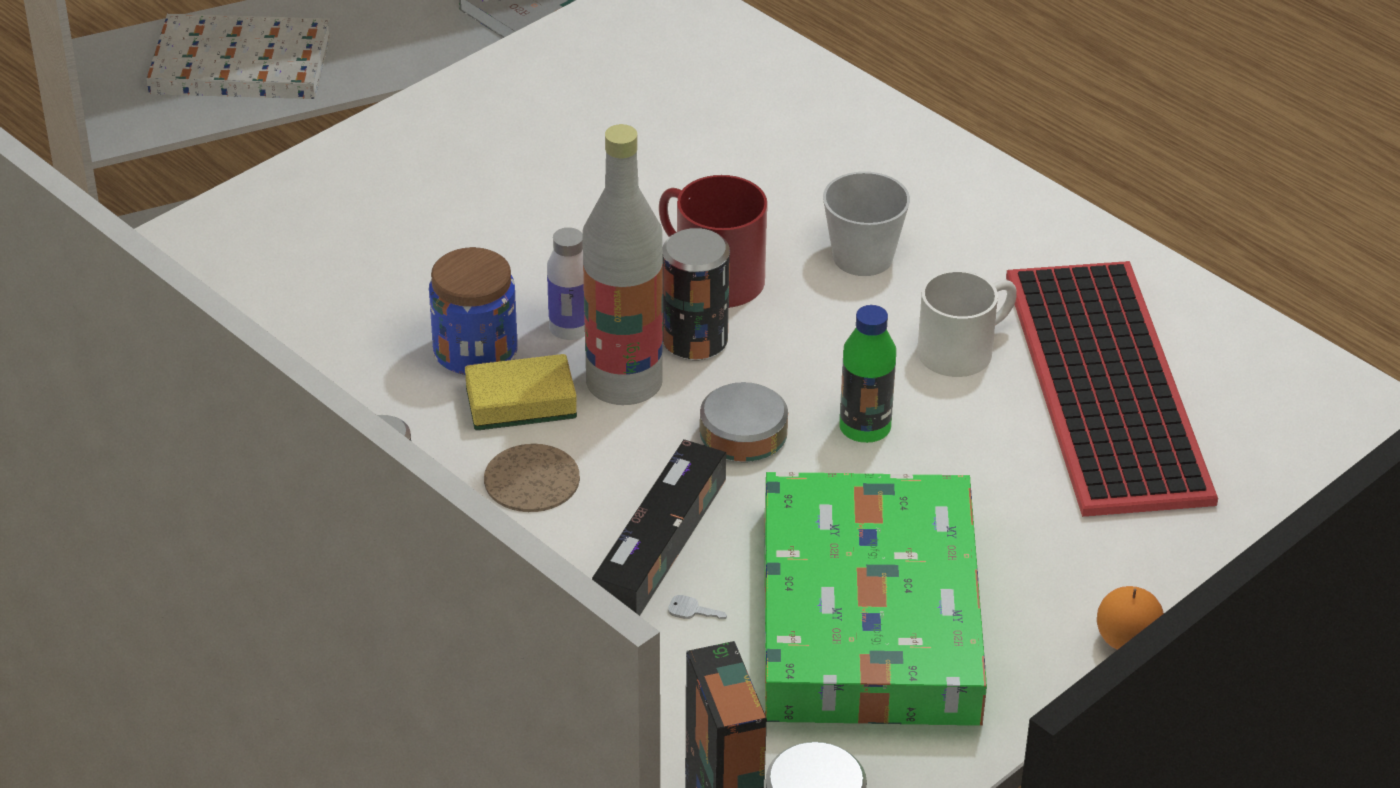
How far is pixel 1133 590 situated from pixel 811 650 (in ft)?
0.962

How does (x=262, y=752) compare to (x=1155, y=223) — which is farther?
(x=1155, y=223)

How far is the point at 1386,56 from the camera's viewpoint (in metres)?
4.448

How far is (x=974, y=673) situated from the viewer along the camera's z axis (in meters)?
2.460

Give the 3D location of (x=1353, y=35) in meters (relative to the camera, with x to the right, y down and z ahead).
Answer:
(1.030, -0.565, 4.491)

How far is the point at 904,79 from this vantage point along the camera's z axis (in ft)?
14.408

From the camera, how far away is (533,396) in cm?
275.7

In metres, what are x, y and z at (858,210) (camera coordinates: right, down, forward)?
(0.165, -0.191, 2.972)

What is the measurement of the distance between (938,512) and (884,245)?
404mm

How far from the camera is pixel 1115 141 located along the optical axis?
14.028ft

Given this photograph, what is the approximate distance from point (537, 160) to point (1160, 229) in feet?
4.352

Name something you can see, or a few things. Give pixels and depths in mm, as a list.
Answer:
- mug (960, 321): 2782 mm
- bottle (868, 377): 2700 mm

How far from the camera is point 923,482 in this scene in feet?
8.659

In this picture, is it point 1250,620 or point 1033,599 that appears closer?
point 1250,620

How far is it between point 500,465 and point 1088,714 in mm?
999

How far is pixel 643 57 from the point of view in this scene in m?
3.239

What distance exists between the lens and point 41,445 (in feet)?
8.269

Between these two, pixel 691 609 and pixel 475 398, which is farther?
pixel 475 398
